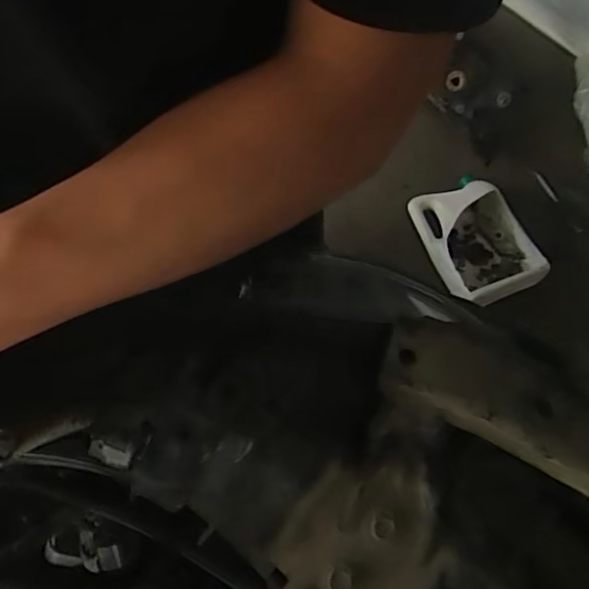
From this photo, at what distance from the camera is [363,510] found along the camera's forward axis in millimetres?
304

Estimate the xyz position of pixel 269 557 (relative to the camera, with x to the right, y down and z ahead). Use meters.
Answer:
(-0.013, 0.144, 0.310)

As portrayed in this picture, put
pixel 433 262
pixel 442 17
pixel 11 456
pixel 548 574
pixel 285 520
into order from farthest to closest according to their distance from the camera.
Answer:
1. pixel 433 262
2. pixel 548 574
3. pixel 285 520
4. pixel 11 456
5. pixel 442 17

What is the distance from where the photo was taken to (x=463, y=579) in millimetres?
295

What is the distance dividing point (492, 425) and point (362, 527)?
0.100 metres

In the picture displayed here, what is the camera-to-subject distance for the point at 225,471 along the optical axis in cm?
30.3

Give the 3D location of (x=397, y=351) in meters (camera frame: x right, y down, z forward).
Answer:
(0.063, 0.035, 0.349)

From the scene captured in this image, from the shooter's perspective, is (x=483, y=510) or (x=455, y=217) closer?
(x=483, y=510)

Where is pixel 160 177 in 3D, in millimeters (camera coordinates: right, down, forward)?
(-56, -48, 235)

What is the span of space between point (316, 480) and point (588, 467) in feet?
0.526

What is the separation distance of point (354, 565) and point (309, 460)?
0.190ft

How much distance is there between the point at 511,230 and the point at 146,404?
1.197 m

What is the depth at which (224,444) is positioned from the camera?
30.9 cm

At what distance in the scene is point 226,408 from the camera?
316mm

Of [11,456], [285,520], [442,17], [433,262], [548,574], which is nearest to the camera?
[442,17]

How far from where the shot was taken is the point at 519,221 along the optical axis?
4.350 ft

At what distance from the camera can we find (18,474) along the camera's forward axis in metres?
0.331

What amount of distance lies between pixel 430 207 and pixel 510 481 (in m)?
1.067

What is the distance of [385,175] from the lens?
1.446 m

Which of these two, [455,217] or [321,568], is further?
[455,217]

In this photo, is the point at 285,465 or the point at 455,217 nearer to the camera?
the point at 285,465

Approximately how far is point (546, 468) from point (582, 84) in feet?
4.850

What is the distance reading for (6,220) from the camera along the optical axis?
0.237 m
